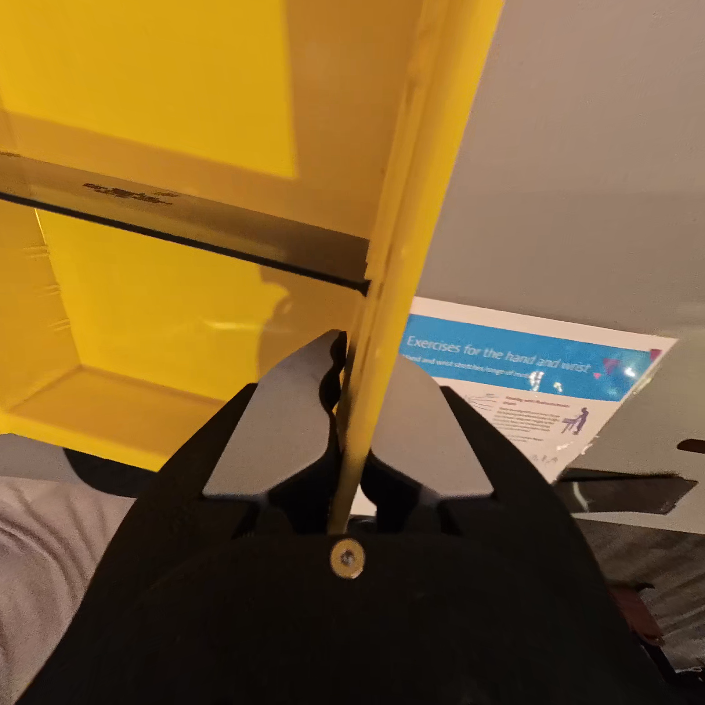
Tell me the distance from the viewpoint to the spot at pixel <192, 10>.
approximately 11.3 cm
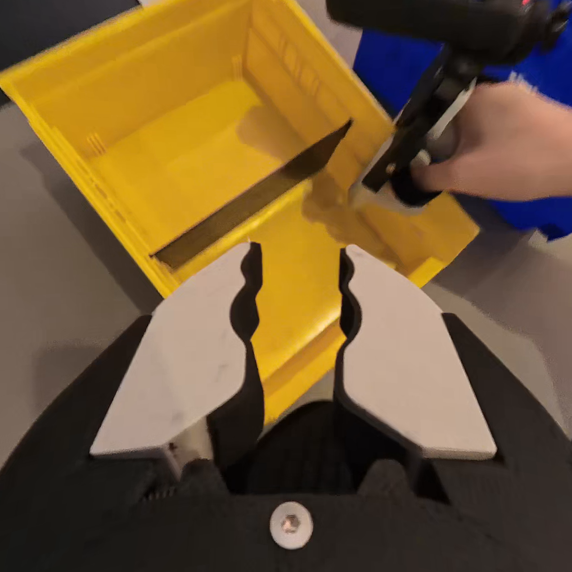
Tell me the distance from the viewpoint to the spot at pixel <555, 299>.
approximately 38.8 cm
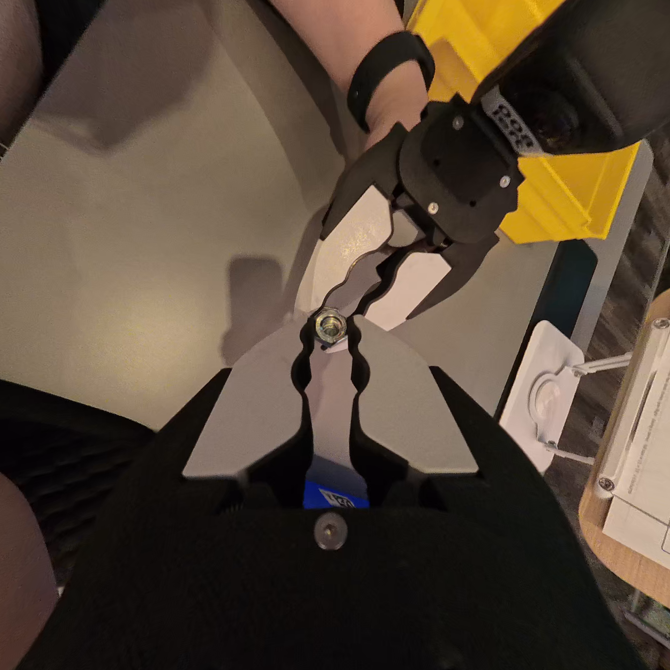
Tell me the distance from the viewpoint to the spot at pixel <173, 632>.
approximately 3.9 cm
